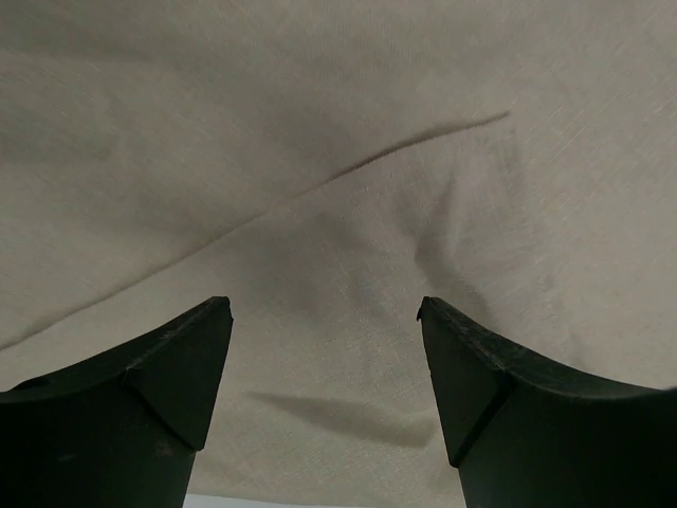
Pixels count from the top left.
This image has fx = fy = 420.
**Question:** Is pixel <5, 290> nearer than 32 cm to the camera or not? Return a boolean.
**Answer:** true

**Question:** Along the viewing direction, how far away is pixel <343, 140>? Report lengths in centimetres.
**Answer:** Estimated at 16.8 cm.

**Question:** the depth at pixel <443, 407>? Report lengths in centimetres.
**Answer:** About 12.1 cm from the camera.

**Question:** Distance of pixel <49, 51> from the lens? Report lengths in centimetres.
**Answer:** About 15.1 cm from the camera.

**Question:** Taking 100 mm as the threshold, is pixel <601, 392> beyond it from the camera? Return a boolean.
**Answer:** false

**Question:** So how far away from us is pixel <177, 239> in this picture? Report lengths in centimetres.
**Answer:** Estimated at 17.8 cm.

